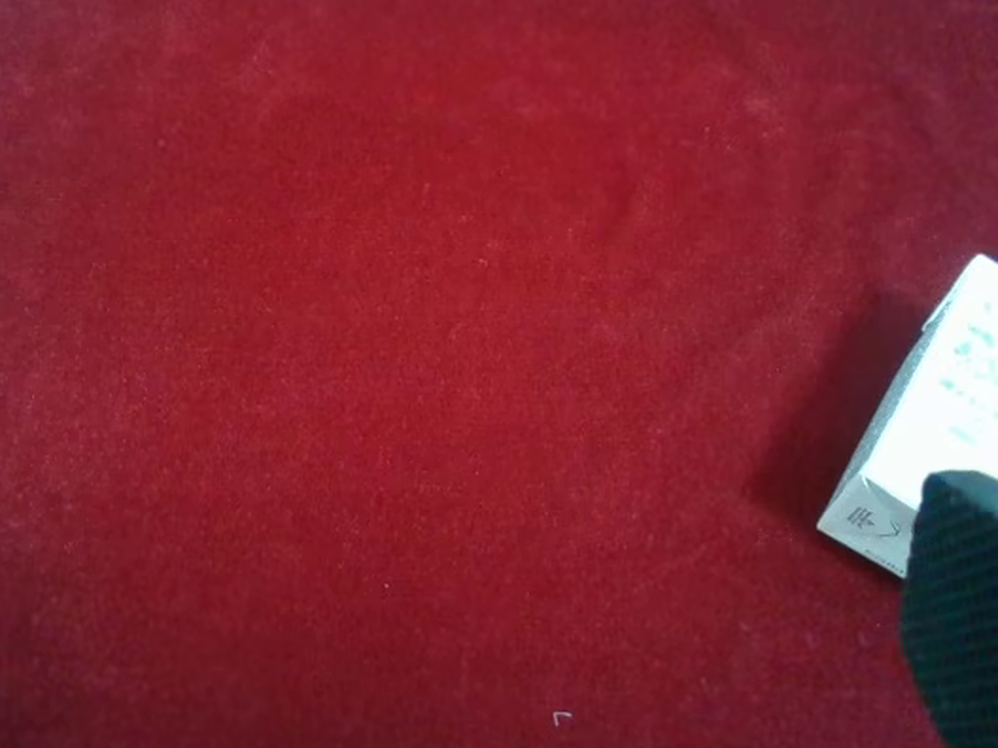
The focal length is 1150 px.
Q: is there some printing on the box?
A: yes, there is
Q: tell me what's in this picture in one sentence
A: a white box with some printing on it sits at the right side of a red cloth surface, with a dark ridged gripper finger in front of it.
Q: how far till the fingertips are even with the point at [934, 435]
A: 8.6 inches
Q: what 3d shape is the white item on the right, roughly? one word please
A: cuboid
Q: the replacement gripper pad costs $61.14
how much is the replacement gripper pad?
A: the replacement gripper pad costs $61.14.
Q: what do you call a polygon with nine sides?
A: a nonagon
